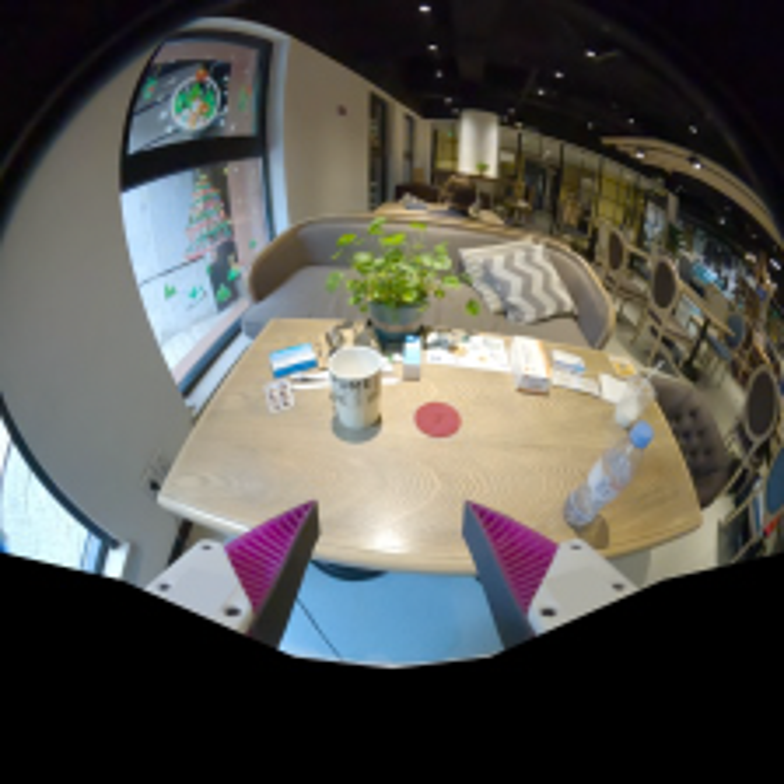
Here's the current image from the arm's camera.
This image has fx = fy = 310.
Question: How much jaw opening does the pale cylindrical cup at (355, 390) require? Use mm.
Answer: Probably around 81 millimeters.

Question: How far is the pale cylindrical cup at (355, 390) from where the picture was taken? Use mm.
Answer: It's roughly 485 millimeters from the lens.

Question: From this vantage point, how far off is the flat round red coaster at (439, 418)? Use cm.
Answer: Around 58.7 centimeters.

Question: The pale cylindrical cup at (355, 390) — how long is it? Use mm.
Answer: Approximately 151 millimeters.

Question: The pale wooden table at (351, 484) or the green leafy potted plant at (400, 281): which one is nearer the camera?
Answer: The pale wooden table is closer to the camera.

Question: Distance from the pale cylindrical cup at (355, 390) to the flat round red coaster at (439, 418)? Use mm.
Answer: My estimate is 189 millimeters.

